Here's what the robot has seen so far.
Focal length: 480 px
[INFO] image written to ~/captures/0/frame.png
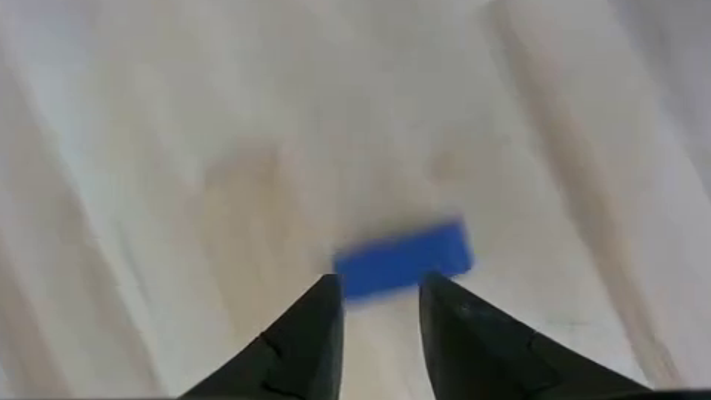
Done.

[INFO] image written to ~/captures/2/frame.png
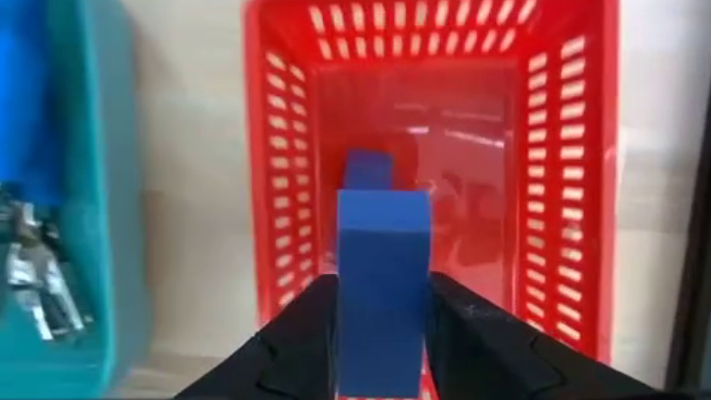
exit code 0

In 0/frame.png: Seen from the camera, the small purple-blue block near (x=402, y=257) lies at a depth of 18.0 cm.
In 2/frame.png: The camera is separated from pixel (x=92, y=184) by 21.4 cm.
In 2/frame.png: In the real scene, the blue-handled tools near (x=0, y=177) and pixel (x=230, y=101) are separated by 9.3 cm, point to point.
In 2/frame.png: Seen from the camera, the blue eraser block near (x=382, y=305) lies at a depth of 10.1 cm.
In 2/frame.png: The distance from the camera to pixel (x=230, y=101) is 21.3 cm.
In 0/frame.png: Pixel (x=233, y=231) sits 19.1 cm from the camera.
